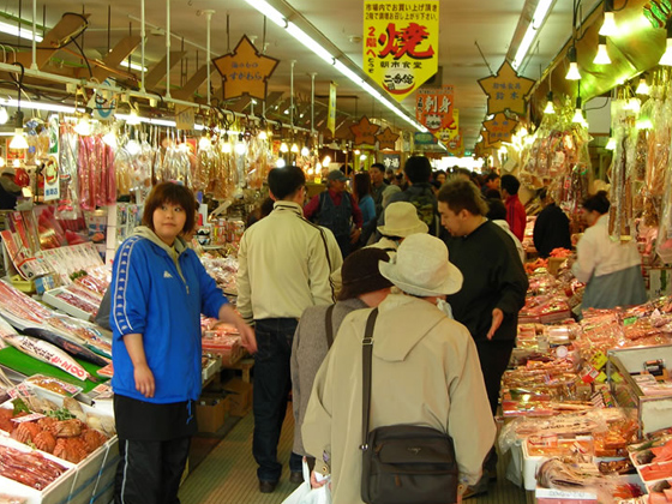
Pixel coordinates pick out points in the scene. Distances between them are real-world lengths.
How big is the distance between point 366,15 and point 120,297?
587cm

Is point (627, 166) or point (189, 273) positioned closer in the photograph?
point (189, 273)

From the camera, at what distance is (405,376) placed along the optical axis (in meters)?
2.84

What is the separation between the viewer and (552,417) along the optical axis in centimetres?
477

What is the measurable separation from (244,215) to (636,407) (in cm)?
925

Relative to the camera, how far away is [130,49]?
10.7 meters

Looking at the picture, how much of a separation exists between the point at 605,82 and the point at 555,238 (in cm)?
226

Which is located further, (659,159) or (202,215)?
(202,215)

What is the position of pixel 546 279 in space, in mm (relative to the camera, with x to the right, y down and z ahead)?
(2300, 295, 9061)

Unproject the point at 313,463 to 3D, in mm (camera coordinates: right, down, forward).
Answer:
(-101, 966, 3766)

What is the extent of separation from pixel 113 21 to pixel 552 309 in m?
7.70

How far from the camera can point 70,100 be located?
33.4 feet

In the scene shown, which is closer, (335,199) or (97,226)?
(97,226)

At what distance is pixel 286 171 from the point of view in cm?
513

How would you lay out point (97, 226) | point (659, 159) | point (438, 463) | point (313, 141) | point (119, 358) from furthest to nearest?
1. point (313, 141)
2. point (97, 226)
3. point (659, 159)
4. point (119, 358)
5. point (438, 463)

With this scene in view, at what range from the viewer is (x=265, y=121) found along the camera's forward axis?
11.5m

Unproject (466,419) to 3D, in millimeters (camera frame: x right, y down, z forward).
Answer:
(447, 574, 2841)

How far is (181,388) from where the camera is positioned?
13.2 ft

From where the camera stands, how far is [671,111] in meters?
4.66

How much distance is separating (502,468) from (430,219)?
2110mm

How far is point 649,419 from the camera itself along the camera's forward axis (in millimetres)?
3844

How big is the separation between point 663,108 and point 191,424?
3175mm

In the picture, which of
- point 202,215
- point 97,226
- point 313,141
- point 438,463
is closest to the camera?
point 438,463
